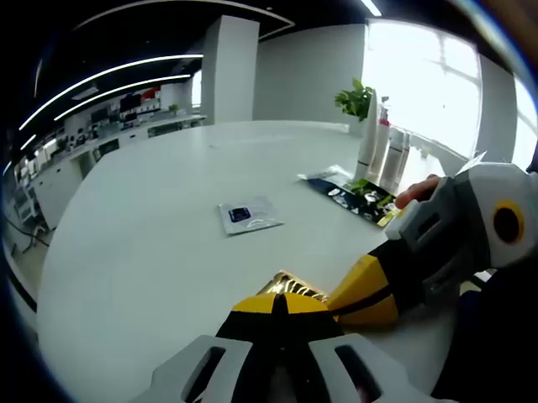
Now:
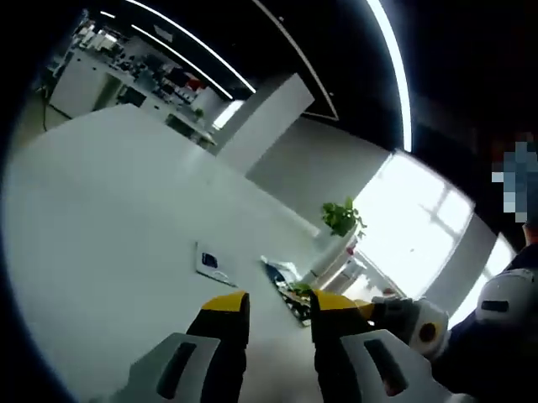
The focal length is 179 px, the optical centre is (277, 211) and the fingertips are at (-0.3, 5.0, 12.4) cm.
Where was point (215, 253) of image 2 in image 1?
[243, 204]
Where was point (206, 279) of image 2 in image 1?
[242, 235]
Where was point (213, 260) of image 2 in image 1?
[244, 211]
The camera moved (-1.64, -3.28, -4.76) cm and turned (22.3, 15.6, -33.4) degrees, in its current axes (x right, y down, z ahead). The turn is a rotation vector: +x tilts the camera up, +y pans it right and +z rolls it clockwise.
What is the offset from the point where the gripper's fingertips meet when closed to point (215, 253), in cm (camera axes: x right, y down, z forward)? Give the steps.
Match in image 1: (243, 204)
Lens distortion: too large to triangulate
Estimated depth ≈ 25.0 cm
Right of the camera ≈ -9.2 cm
Down from the camera ≈ 6.3 cm
From the fingertips = (right, down, depth) - fingertips = (-9.2, 6.3, 25.0) - (-0.3, 5.0, 12.4) = (-8.9, 1.3, 12.6) cm
Is that point where the fingertips would close? no
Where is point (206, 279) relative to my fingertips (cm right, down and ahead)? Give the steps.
Match in image 1: (242, 235)
Lens distortion: too large to triangulate
Estimated depth ≈ 19.1 cm
Right of the camera ≈ -8.5 cm
Down from the camera ≈ 8.1 cm
From the fingertips = (right, down, depth) - fingertips = (-8.5, 8.1, 19.1) - (-0.3, 5.0, 12.4) = (-8.2, 3.1, 6.7) cm
Is that point where the fingertips would close? no
